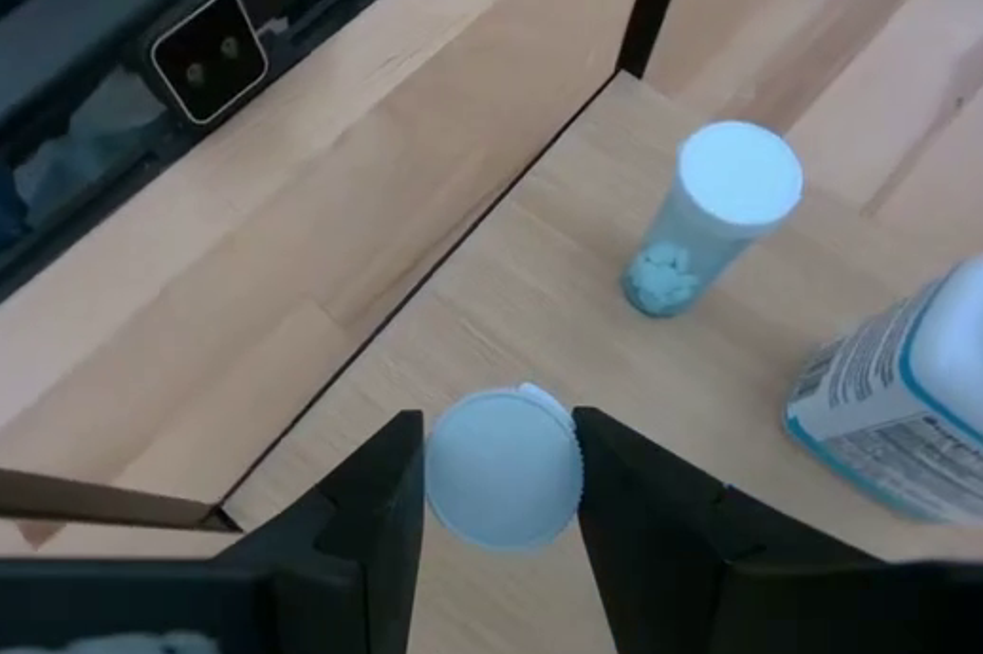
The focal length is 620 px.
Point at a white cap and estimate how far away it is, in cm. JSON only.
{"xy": [498, 469], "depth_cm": 9.8}
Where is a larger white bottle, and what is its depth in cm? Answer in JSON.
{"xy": [938, 395], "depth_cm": 11.9}
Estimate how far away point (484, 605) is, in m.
0.161
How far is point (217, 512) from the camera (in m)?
0.169
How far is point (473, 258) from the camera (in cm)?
19.4
